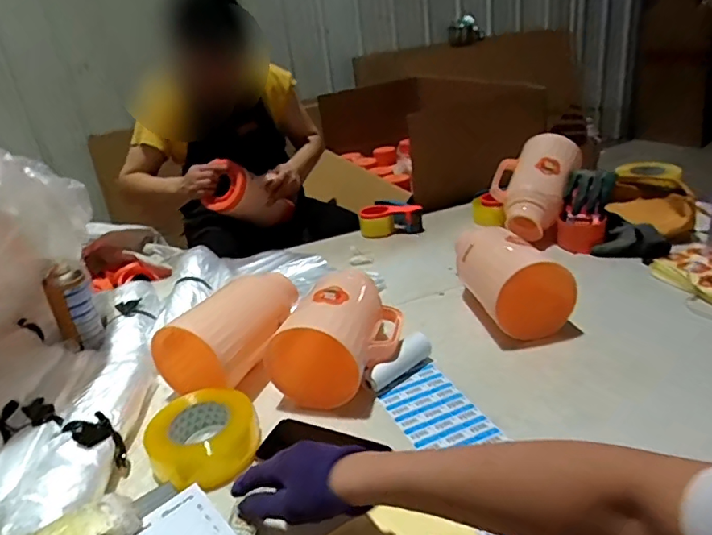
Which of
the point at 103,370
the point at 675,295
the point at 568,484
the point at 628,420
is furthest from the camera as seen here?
the point at 675,295

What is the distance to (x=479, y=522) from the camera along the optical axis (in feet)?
1.428

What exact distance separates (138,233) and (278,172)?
2.718 ft

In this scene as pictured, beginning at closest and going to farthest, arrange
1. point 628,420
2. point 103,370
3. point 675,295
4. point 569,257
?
point 628,420, point 103,370, point 675,295, point 569,257

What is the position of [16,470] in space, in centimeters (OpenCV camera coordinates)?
(-39.9, 23.8, 61.3)

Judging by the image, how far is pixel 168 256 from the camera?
186.2cm

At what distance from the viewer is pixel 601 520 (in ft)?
1.265

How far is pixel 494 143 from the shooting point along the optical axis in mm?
1521

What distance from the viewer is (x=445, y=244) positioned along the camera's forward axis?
1283 millimetres

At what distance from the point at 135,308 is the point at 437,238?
706mm

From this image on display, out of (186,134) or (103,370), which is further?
(186,134)

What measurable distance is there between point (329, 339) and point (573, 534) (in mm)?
366

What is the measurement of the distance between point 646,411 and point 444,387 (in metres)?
0.277

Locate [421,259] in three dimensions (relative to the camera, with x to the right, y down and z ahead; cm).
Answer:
(14.8, -1.9, 117.4)

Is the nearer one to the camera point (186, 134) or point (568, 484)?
point (568, 484)

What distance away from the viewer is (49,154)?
2.492 meters

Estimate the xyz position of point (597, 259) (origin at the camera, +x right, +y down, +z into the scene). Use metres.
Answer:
(0.481, -0.015, 1.038)

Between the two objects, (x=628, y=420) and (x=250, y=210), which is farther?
(x=250, y=210)

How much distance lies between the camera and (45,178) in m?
1.044

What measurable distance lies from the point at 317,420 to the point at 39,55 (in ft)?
7.971

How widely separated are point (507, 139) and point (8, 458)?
134.1 centimetres

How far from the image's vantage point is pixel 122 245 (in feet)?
6.476

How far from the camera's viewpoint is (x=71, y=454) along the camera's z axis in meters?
0.626
